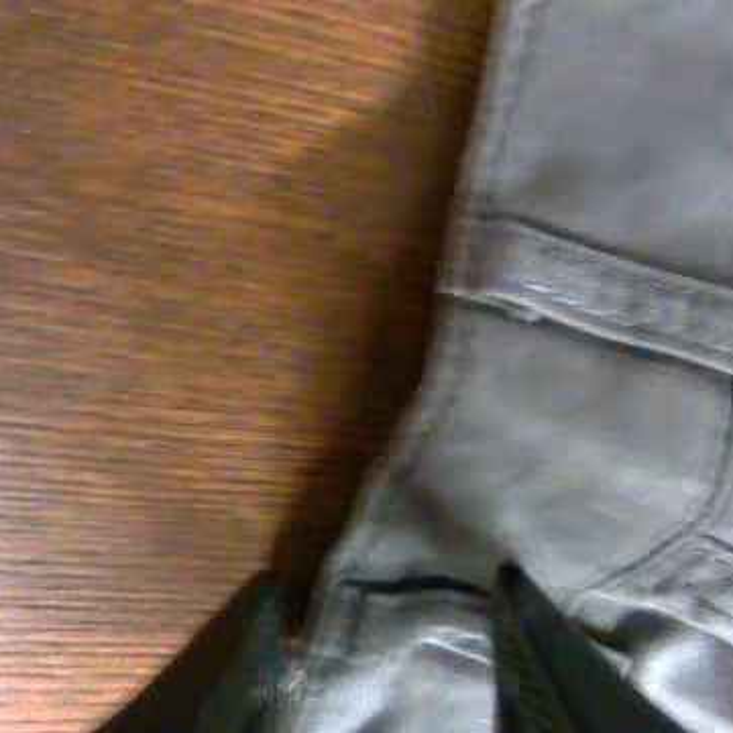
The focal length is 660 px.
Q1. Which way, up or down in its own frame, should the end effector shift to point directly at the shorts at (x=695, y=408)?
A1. Up

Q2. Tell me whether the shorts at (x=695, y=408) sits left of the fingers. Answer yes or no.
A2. No

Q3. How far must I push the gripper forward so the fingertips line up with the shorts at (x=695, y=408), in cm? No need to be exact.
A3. 2 cm

